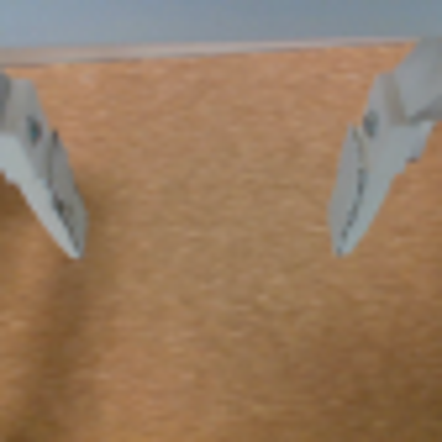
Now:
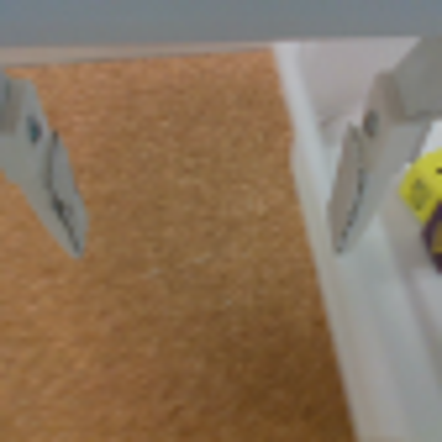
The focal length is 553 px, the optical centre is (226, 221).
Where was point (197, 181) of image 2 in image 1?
out of view
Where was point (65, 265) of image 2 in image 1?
[414, 228]
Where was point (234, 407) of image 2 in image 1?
out of view
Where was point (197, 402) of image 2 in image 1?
out of view
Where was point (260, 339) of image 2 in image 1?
out of view
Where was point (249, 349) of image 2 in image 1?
out of view
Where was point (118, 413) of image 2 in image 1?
out of view
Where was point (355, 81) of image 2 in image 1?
out of view
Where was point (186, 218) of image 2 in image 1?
out of view
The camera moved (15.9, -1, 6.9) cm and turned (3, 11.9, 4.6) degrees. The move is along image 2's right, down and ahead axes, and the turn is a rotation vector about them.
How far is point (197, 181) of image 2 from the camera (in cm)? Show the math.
In image 1: out of view, so can't triangulate
Depth by eye ≈ 41.3 cm
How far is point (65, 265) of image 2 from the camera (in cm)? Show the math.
In image 1: (414, 228)
Lens distortion: small
Without the rotation = (414, 228) rotated by (-3, -11.9, -4.6) degrees = (294, 246)
Disparity in x = 294 − 65 = 229 px
Pixels from centre = 294 − 226 = 68 px
Depth = (focal length × move right − pixels from centre × move ahead) / disparity = (553 × 15.9 − 68 × 6.9) / 229 = (8792.7 − 469.2) / 229 = 8323.5 / 229 = 36.3 cm
